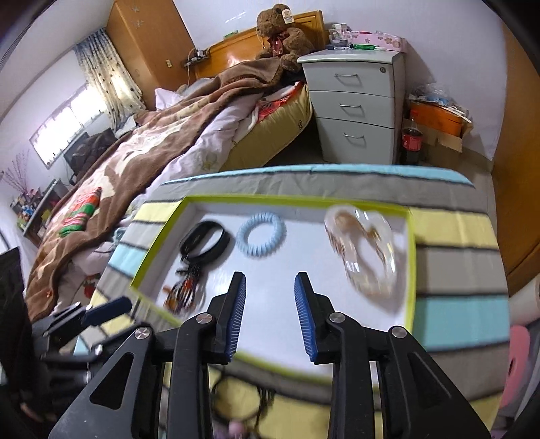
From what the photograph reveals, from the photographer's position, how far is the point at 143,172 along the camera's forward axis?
0.60m

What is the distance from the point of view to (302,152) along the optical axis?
3.776 ft

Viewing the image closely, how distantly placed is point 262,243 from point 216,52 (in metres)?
1.92

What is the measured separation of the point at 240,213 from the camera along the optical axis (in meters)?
0.26

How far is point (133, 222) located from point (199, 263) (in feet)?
0.79

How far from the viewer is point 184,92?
141.3cm

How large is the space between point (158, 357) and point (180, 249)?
0.599 ft

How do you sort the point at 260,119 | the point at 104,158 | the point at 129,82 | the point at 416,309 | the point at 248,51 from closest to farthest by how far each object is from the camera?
the point at 416,309, the point at 260,119, the point at 248,51, the point at 104,158, the point at 129,82

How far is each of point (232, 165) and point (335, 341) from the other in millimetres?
702

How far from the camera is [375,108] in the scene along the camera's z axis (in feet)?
2.13

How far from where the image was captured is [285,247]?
0.21 meters

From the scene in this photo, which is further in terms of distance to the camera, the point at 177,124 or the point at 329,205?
the point at 177,124

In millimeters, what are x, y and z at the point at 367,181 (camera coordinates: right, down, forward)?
(124, -57, 236)

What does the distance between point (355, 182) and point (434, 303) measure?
171 mm

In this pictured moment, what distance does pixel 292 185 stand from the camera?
0.27 meters

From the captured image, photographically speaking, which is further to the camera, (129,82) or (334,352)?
(129,82)

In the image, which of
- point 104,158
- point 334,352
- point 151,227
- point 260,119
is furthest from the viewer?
point 104,158

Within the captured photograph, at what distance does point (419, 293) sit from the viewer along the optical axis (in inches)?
5.57

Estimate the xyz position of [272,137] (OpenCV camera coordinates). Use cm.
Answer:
(1.6, -36.0, 78.7)

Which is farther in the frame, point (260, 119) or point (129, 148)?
point (129, 148)

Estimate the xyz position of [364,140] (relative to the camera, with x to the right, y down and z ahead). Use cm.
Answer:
(43.2, -38.7, 80.7)

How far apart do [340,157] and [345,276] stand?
945 mm

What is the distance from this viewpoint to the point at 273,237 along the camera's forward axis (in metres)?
0.22
